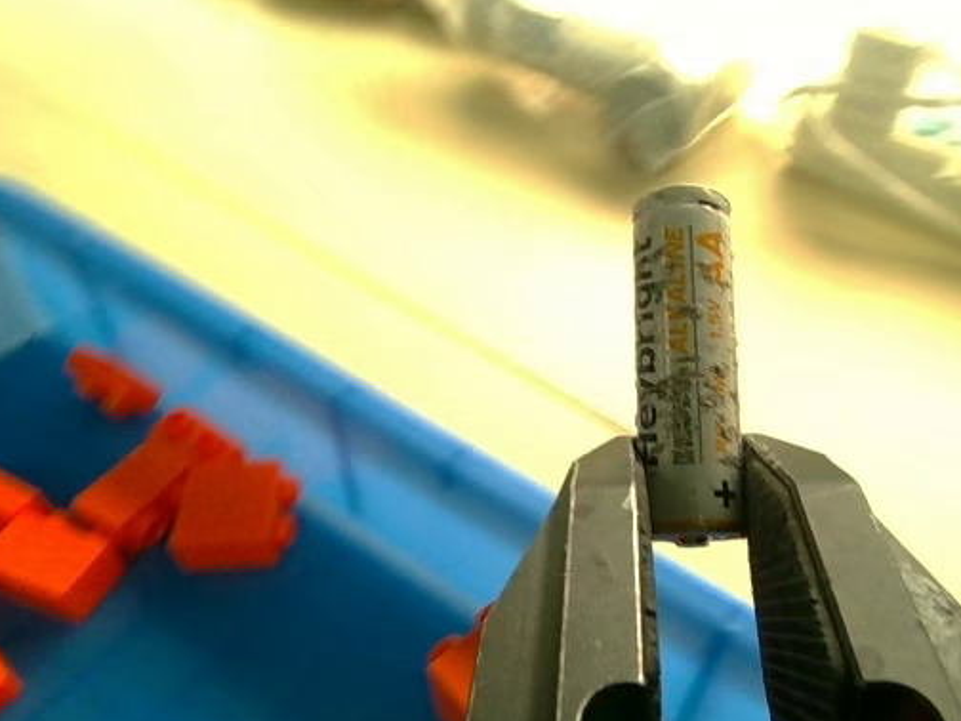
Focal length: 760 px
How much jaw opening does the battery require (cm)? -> 1.3 centimetres
